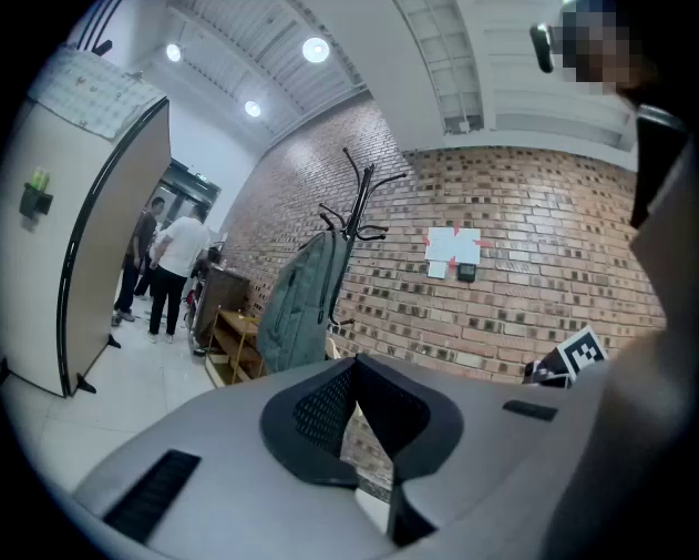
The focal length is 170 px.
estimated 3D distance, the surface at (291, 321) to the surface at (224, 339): 1.5 metres
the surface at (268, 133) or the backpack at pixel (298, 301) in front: The backpack at pixel (298, 301)
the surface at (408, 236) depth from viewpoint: 0.9 metres
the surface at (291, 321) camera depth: 0.4 metres
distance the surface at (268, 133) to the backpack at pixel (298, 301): 5.8 metres
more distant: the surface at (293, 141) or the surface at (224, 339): The surface at (293, 141)
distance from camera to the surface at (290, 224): 1.7 metres
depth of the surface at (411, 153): 1.1 metres
